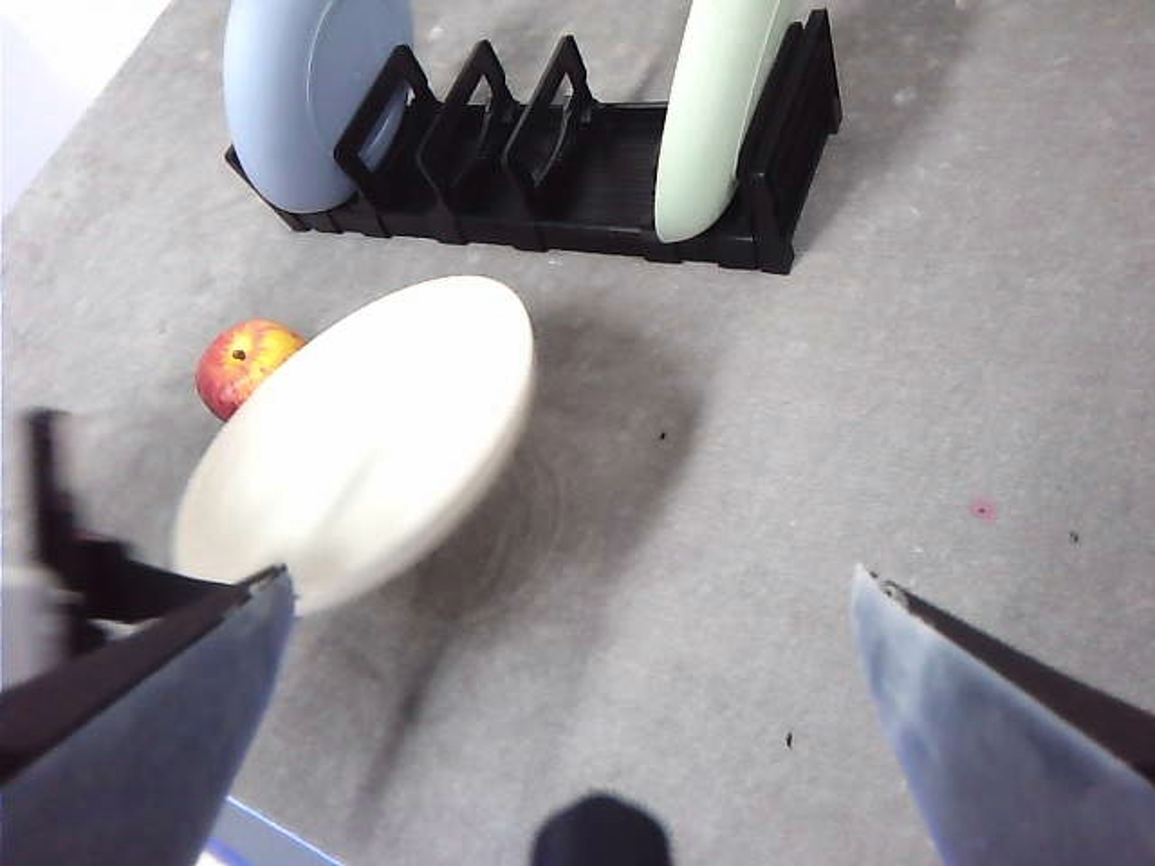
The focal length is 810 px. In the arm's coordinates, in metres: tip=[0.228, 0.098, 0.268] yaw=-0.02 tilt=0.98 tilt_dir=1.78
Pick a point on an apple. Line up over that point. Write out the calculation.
Apple: at (255, 347)
Where the gripper would land: (789, 812)
Error right in the picture ≈ -0.277 m
Error up in the picture ≈ 0.258 m
Picture right, in the arm's axes = (cos(yaw), sin(yaw)) = (cos(-0.02), sin(-0.02)) = (1.000, -0.020)
Picture up, in the arm's axes = (-sin(yaw), cos(yaw)) = (0.020, 1.000)
Move = error right × picture right + error up × picture up = -0.277 × (1.000, -0.020) + 0.258 × (0.020, 1.000) = (-0.272, 0.264) m
New position = tip + move = (0.228, 0.098) + (-0.272, 0.264) = (-0.044, 0.362) m
Distance to move = √((-0.272)² + 0.264²) = 0.379 m
Lined up already (within 0.02 m)? 0.379 ≥ 0.02, so no
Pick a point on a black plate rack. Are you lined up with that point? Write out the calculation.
Black plate rack: at (538, 175)
Where the gripper would land: (789, 812)
Error right in the picture ≈ -0.108 m
Error up in the picture ≈ 0.376 m
Picture right, in the arm's axes = (cos(yaw), sin(yaw)) = (cos(-0.02), sin(-0.02)) = (1.000, -0.020)
Picture up, in the arm's axes = (-sin(yaw), cos(yaw)) = (0.020, 1.000)
Move = error right × picture right + error up × picture up = -0.108 × (1.000, -0.020) + 0.376 × (0.020, 1.000) = (-0.100, 0.378) m
New position = tip + move = (0.228, 0.098) + (-0.100, 0.378) = (0.128, 0.476) m
Distance to move = √((-0.100)² + 0.378²) = 0.391 m
Lined up (within 0.02 m)? 0.391 ≥ 0.02, so no
